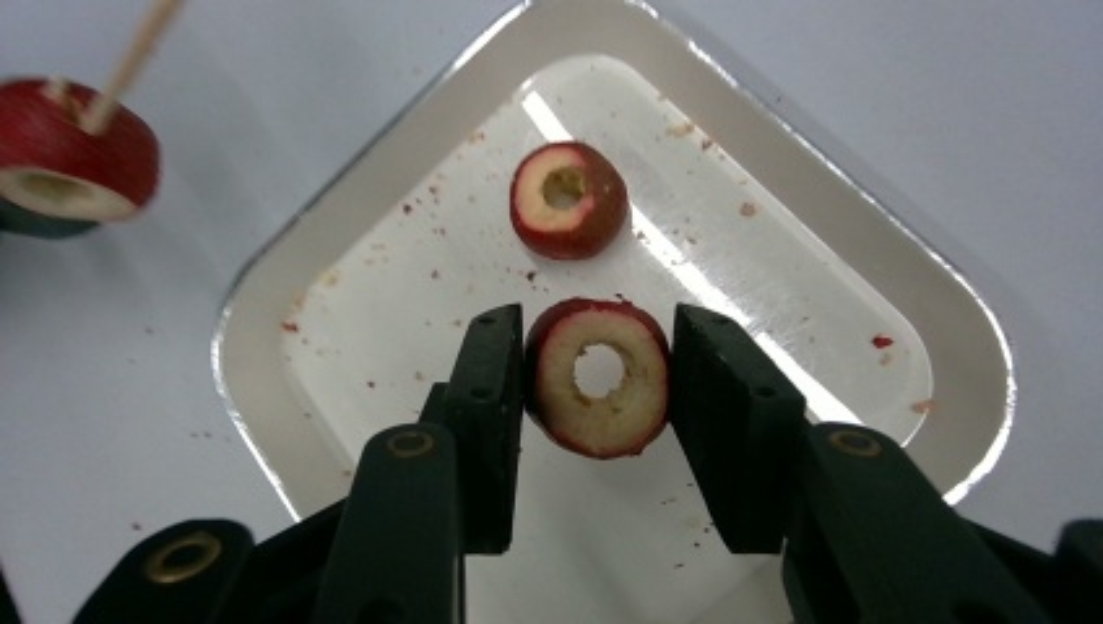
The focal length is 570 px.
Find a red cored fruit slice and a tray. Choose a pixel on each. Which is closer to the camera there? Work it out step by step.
Red cored fruit slice: pixel (573, 419), depth ≈ 8.6 cm
Tray: pixel (781, 300), depth ≈ 13.7 cm
Depths: 8.6 < 13.7
Closer: red cored fruit slice
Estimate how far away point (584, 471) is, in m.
0.142
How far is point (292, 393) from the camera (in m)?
0.164
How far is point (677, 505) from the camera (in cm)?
13.5
